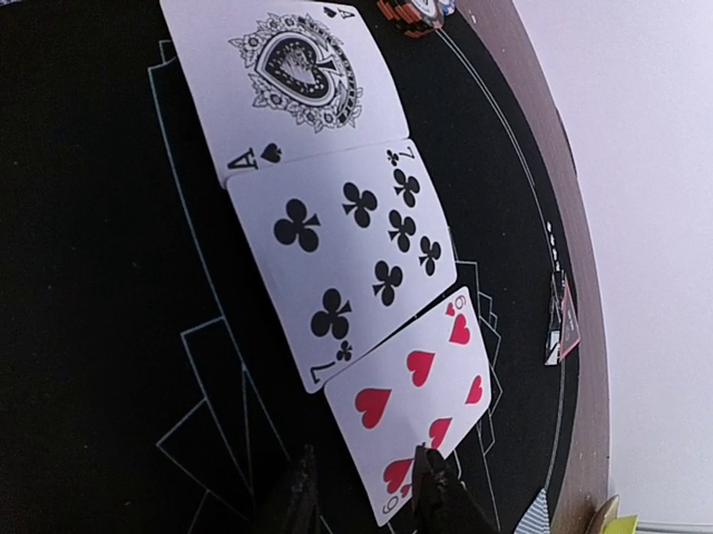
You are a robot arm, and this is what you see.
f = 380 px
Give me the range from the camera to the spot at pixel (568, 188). 337 mm
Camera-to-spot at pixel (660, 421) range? 387 mm
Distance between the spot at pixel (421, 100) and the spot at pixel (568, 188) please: 256 mm
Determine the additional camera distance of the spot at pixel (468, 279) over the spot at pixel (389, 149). 29 mm
